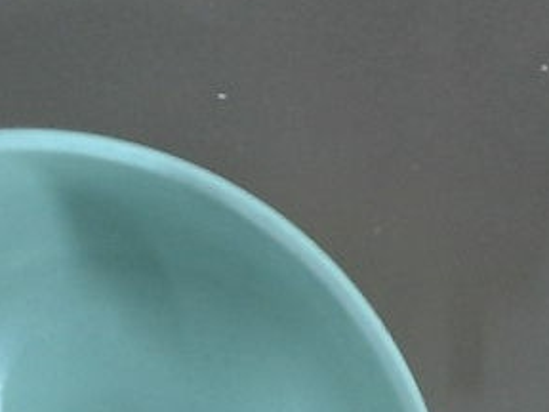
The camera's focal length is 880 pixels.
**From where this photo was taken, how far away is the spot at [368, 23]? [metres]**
0.184

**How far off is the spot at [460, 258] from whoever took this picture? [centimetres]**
19.0

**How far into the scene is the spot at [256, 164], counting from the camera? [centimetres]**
19.2

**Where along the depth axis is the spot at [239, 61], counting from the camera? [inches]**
7.4

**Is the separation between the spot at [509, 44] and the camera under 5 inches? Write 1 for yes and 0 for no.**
0

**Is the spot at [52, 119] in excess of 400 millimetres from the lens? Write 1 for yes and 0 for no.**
0

